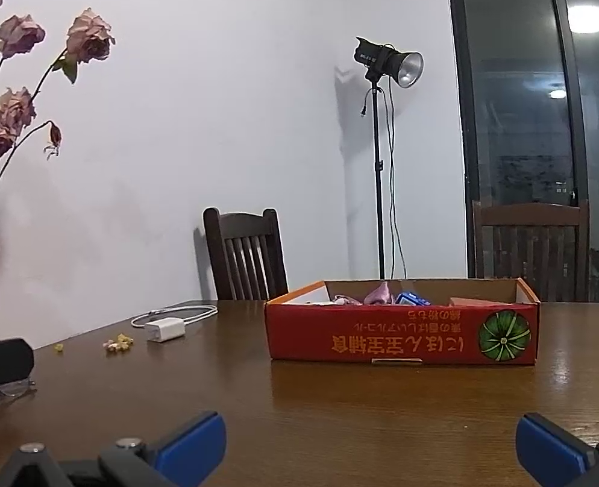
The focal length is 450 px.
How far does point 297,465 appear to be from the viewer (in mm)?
290

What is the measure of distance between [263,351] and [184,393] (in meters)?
0.17

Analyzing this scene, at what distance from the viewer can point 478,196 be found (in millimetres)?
2144

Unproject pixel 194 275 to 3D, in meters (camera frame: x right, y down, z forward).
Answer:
(-0.287, 0.081, 1.196)

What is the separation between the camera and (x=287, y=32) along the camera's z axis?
1.72 m

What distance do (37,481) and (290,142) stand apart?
1.74m

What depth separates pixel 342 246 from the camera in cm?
224.7

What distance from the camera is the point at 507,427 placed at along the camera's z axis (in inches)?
12.05

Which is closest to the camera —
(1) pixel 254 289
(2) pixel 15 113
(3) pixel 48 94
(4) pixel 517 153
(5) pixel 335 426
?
(5) pixel 335 426

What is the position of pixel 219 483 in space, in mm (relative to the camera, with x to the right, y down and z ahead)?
(-60, 159, 271)

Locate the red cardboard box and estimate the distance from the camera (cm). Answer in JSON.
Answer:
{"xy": [402, 337], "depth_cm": 48.9}

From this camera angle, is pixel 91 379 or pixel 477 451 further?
pixel 91 379

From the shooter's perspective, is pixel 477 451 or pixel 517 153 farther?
pixel 517 153

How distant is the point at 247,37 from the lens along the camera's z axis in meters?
1.45

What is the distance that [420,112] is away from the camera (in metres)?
2.14

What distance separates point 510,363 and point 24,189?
838 millimetres

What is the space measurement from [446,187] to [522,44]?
0.92m

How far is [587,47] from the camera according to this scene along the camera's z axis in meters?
1.85
